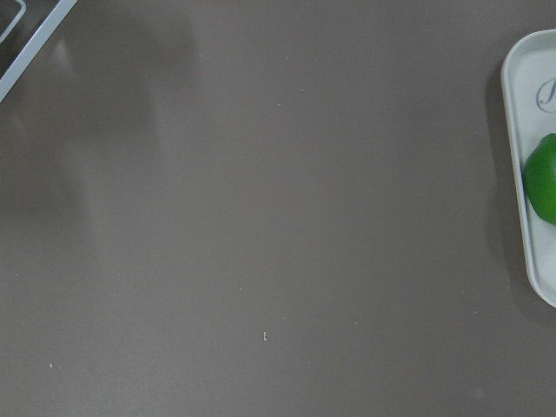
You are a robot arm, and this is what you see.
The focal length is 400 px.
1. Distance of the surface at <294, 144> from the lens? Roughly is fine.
0.33 meters
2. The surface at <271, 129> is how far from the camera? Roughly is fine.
0.34 meters
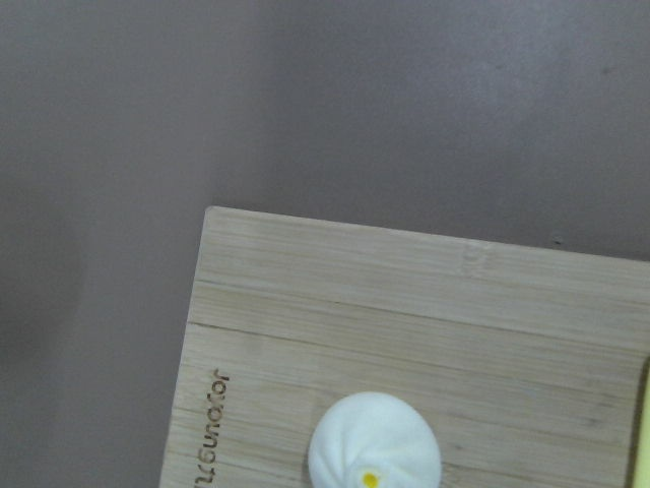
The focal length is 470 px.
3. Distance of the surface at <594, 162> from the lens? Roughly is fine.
0.23 meters
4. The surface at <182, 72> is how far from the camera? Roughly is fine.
0.26 meters
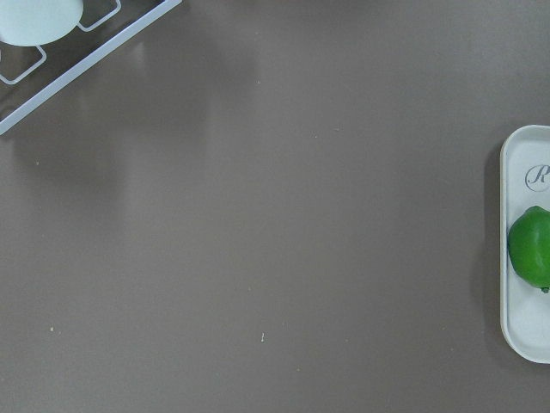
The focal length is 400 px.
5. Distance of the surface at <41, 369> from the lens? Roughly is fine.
0.35 meters
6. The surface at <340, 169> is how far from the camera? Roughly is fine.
0.38 meters
